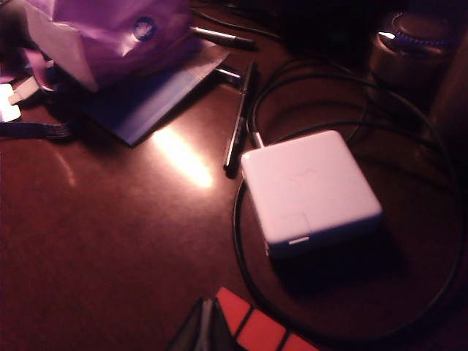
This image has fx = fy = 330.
sideways offset of the small card at (10, 112) from fingertips (mm; count left as positive): +230
the small card at (10, 112) ahead of fingertips along the gripper's axis (mm): 258
